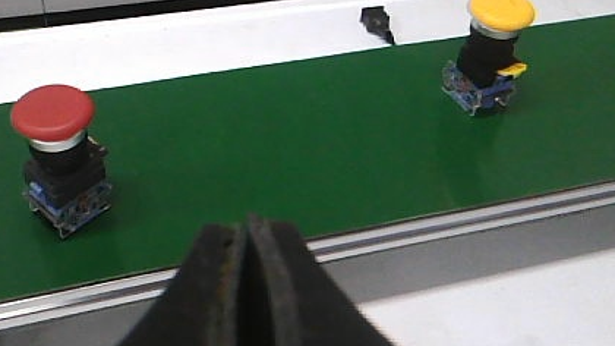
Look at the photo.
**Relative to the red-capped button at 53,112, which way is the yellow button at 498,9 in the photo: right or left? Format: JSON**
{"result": "right"}

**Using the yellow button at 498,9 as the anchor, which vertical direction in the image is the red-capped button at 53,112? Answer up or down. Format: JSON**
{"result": "down"}

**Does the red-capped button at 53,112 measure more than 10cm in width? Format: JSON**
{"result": false}

